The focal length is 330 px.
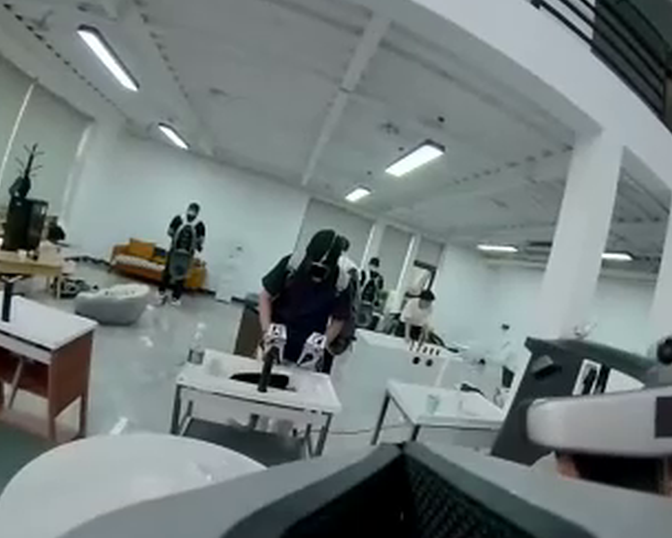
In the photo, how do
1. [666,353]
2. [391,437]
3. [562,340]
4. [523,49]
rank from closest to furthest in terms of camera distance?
[666,353] < [562,340] < [523,49] < [391,437]

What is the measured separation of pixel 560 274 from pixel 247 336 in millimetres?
3022

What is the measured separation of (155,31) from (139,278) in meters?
4.248

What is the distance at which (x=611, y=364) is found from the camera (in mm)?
868

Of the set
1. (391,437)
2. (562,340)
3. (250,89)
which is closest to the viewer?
(562,340)

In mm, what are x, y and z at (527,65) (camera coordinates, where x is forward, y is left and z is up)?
(1450, -989, 1135)

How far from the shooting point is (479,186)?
3.761 m

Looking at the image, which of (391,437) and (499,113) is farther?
(391,437)

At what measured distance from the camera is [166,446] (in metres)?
0.621

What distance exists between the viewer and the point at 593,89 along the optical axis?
1.548 meters

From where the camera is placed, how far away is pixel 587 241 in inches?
62.42

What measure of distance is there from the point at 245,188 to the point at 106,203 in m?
2.485

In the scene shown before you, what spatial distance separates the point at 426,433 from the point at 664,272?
84.46 inches

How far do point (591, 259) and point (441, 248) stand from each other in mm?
3910

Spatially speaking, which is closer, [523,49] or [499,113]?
[523,49]

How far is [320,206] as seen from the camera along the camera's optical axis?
6.211 m

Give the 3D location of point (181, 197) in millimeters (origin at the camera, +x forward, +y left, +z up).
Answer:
(5752, 2732, 1253)

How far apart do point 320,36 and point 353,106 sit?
100.1cm

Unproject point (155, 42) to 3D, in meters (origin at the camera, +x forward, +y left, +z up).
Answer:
(2.850, 1.859, 2.201)

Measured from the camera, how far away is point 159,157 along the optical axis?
220.70 inches

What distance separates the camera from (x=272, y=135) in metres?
4.693

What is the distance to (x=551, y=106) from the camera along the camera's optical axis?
1634mm

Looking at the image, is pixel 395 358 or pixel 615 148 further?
pixel 395 358
